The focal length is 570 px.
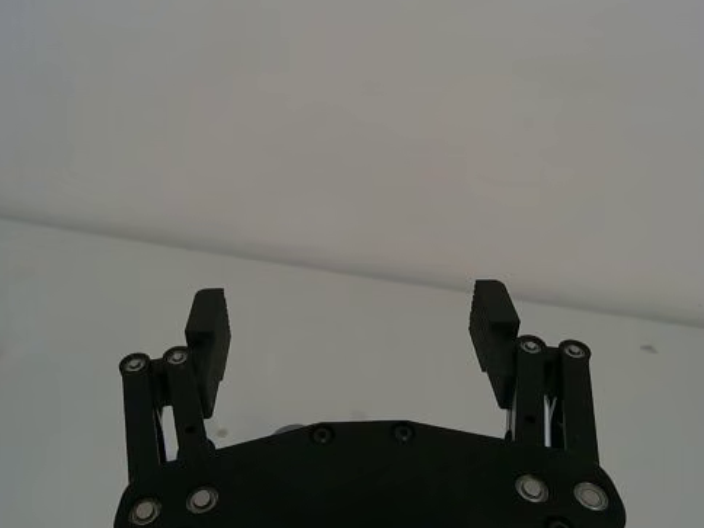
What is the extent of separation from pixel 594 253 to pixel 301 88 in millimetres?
271

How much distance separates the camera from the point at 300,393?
0.378 m

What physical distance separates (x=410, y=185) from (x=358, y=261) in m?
0.089

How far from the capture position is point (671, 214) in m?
0.445

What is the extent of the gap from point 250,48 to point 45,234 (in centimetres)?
25.6

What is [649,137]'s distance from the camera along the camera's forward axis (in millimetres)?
417

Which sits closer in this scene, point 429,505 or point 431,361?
point 429,505

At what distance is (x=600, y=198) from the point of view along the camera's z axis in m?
0.447

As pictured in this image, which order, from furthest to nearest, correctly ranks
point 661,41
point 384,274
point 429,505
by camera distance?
point 384,274, point 661,41, point 429,505

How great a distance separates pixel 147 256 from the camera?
1.616 feet

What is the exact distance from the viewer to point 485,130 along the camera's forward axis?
431 millimetres

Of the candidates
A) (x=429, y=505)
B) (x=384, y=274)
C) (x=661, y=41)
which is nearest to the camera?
(x=429, y=505)

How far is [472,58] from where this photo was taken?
0.405 m

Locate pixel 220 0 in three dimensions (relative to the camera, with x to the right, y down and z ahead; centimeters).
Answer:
(-9.7, -19.5, 40.9)

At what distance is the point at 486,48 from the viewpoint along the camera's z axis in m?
0.399

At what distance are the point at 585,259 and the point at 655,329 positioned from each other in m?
0.074

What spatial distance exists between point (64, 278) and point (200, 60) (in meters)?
0.206

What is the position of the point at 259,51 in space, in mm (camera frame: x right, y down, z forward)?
(-70, -162, 425)

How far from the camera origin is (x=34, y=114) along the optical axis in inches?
19.05

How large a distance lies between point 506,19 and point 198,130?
0.255 m

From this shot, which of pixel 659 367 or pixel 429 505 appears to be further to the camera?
pixel 659 367

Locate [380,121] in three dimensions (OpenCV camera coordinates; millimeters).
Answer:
(22, -111, 440)
